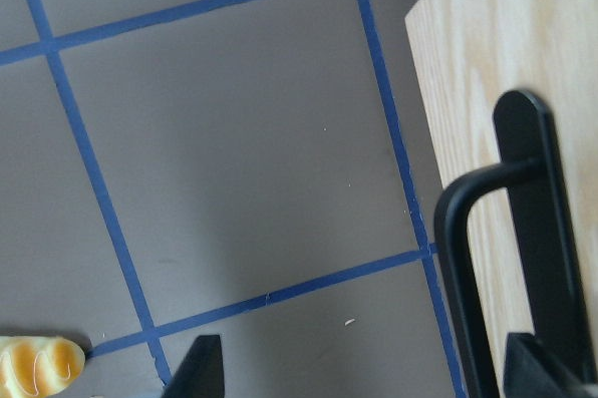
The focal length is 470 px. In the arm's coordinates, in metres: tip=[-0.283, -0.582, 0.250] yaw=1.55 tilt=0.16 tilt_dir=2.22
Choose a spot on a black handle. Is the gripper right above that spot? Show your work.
Black handle: pixel (472, 296)
Spot straight below the gripper: (313, 250)
Gap right in the image ≈ 0.031 m
Gap up in the image ≈ 0.021 m (as if seen from straight overhead; perspective puts the point's pixel below the landing spot)
Image right, in the arm's axes = (cos(yaw), sin(yaw)) = (cos(1.55), sin(1.55)) = (0.021, 1.000)
Image up, in the arm's axes = (-sin(yaw), cos(yaw)) = (-1.000, 0.021)
Move = gap right * image right + gap up * image up = 0.031 * (0.021, 1.000) + 0.021 * (-1.000, 0.021) = (-0.020, 0.031) m
Target = tip + move = (-0.283, -0.582) + (-0.020, 0.031) = (-0.303, -0.551) m
Length of the move = sqrt((-0.020)^2 + 0.031^2) = 0.037 m
Lined up (within 0.02 m)? 0.037 >= 0.02, so no
